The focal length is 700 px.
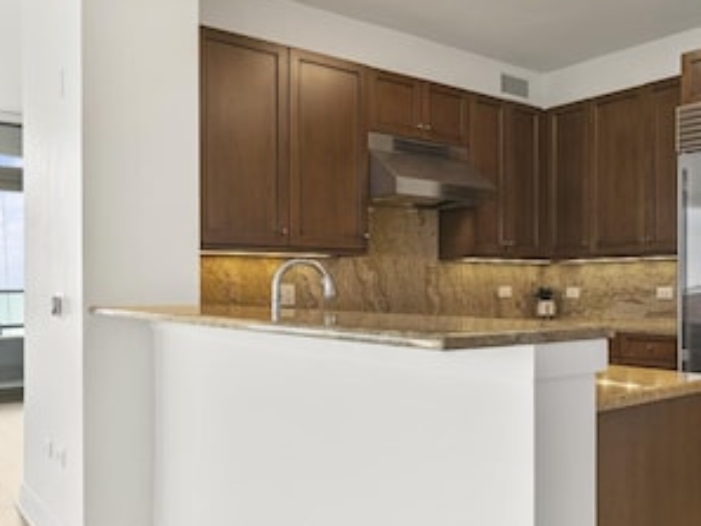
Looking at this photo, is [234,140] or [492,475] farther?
[234,140]

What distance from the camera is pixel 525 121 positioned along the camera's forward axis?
494 centimetres

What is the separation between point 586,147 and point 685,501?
135 inches

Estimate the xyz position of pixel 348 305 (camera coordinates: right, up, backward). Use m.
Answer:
(0.02, -0.27, -4.50)

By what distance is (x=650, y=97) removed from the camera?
424 centimetres

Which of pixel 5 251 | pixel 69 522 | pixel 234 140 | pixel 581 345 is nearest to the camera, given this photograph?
pixel 581 345

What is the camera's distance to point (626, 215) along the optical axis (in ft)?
14.3

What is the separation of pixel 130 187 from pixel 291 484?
159cm

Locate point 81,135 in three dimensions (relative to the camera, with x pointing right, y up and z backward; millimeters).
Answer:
(-1021, 502, -3128)

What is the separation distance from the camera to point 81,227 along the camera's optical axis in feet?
10.2

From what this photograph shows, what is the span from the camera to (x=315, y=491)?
204 cm

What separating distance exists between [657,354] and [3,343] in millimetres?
6707

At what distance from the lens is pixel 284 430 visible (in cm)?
221

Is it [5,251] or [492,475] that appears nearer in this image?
[492,475]

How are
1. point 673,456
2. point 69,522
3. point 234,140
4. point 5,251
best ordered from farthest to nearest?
point 5,251
point 234,140
point 69,522
point 673,456

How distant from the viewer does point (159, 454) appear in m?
3.17

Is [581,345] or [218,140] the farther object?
[218,140]

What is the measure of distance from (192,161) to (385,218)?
1.69m

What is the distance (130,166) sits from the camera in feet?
10.5

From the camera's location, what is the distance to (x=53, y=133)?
354 cm

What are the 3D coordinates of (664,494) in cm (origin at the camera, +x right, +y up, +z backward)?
(78, -58, -161)

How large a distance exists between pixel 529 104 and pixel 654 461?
388 cm

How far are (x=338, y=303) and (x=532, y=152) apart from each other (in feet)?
5.86
